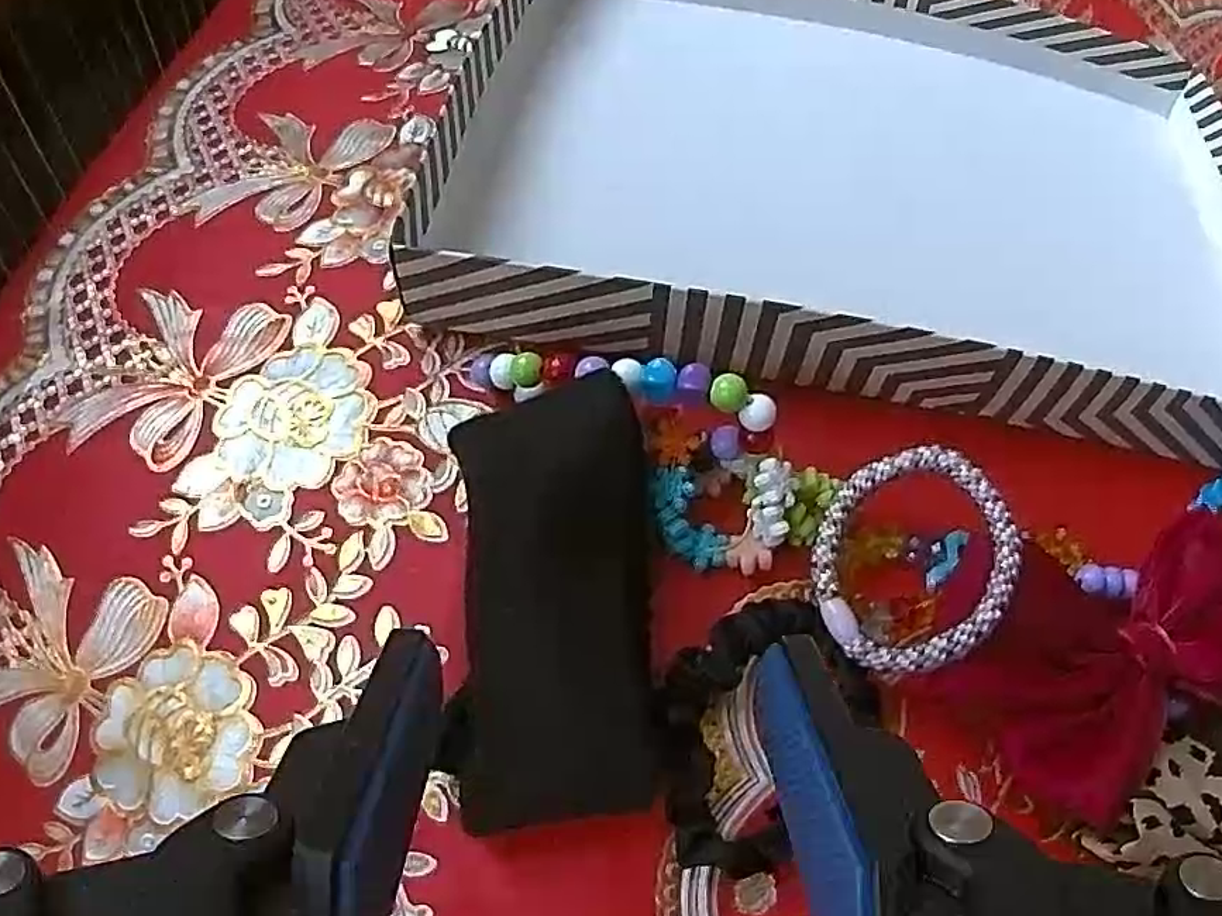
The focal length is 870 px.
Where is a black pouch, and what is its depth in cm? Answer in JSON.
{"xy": [560, 617], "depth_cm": 19.3}
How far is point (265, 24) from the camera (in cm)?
37.8
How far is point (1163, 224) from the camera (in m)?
0.31
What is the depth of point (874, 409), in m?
0.26
